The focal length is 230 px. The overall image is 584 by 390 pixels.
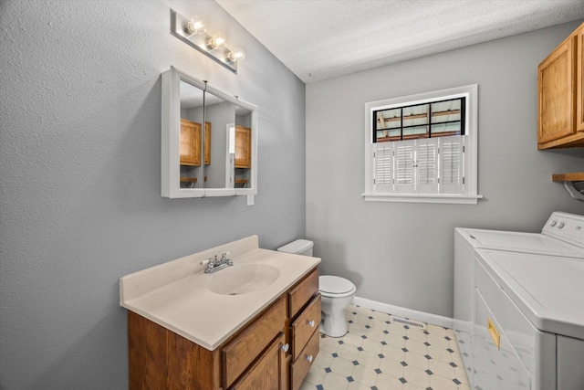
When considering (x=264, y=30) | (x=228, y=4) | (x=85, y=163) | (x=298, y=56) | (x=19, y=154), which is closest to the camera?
(x=19, y=154)

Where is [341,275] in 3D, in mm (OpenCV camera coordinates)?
(558, 901, 2592)

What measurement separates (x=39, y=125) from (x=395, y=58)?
257cm

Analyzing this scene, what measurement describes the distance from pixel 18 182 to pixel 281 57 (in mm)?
2053

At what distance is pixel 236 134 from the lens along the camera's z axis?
1.60 meters

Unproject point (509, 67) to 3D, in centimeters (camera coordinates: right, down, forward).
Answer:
(176, -104, 187)

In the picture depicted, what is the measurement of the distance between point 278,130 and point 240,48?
763 millimetres

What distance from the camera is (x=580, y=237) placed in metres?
1.40

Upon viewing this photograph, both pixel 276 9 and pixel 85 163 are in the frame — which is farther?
pixel 276 9

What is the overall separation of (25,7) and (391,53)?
2.36m

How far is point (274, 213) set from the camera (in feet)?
7.09

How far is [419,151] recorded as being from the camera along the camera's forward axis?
2.21 meters

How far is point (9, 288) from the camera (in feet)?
2.48

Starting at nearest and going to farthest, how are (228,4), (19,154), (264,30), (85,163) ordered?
1. (19,154)
2. (85,163)
3. (228,4)
4. (264,30)

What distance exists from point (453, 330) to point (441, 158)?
156 cm

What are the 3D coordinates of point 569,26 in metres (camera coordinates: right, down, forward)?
(2.06, -1.25, 1.71)

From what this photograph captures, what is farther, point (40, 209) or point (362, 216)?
point (362, 216)

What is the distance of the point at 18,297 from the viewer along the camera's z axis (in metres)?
0.77

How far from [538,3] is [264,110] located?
202 cm

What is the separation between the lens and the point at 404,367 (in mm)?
1680

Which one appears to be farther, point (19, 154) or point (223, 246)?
point (223, 246)

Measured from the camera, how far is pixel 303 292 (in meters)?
1.40

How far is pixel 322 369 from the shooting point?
1.67 meters
